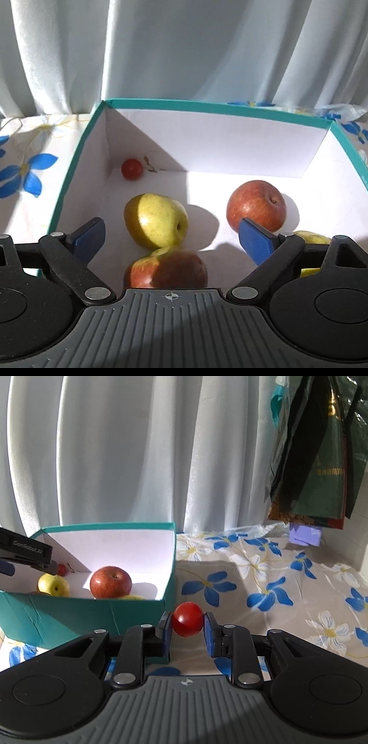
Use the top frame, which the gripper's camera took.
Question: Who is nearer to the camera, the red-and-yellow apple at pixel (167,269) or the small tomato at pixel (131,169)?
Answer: red-and-yellow apple

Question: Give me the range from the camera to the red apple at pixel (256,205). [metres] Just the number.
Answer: 0.239

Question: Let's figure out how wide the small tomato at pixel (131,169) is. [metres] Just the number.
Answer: 0.029

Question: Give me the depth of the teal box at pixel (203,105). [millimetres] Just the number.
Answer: 267

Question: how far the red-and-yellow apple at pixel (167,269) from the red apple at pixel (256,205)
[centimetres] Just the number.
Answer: 11.6

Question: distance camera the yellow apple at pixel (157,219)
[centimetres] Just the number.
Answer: 22.1

